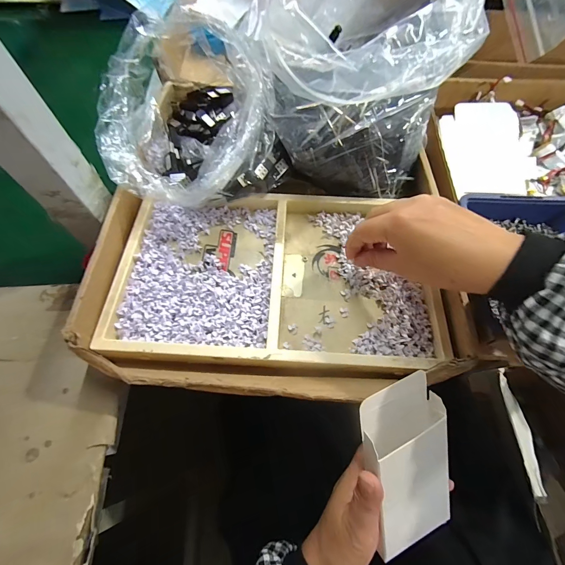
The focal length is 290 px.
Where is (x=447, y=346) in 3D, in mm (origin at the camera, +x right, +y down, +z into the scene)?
(150, 58, 267)

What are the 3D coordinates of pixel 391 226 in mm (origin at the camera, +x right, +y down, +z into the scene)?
(83, -43, 225)

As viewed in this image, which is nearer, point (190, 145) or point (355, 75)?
point (355, 75)

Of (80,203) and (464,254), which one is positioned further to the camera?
(80,203)

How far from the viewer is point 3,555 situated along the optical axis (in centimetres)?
22.7

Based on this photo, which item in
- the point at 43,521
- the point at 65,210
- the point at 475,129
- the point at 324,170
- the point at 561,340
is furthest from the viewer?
the point at 475,129

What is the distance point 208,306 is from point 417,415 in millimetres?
207

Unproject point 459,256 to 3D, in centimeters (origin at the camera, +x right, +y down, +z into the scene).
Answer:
(12.2, -1.8, 20.2)

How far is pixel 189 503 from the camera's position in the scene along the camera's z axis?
2.597 feet

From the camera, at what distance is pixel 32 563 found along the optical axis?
8.76 inches

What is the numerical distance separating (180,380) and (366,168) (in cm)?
28.7

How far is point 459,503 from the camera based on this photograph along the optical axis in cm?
36.1

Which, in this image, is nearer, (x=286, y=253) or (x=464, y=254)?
(x=464, y=254)

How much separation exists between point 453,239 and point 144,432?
87.8cm

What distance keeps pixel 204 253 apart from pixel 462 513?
43.7cm

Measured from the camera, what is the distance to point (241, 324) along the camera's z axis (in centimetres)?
28.7

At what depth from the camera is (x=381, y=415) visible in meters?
0.218

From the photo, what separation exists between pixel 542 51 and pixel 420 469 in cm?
48.8

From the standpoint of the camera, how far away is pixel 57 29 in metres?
0.662

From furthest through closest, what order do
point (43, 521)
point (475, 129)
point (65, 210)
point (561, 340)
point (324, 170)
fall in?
1. point (475, 129)
2. point (324, 170)
3. point (65, 210)
4. point (43, 521)
5. point (561, 340)

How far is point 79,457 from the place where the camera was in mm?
252

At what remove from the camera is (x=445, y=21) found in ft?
0.783

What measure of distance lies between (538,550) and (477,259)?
0.423 m
